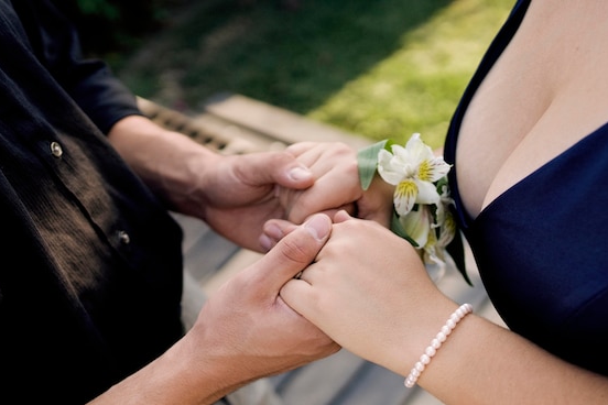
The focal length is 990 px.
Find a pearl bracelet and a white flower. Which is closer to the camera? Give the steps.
Pearl bracelet: pixel (436, 343), depth ≈ 60.0 cm
White flower: pixel (412, 174), depth ≈ 68.9 cm
Comparison: 60.0 < 68.9
Closer: pearl bracelet
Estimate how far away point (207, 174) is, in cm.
79.1
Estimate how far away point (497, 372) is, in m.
0.586
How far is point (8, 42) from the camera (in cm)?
65.6
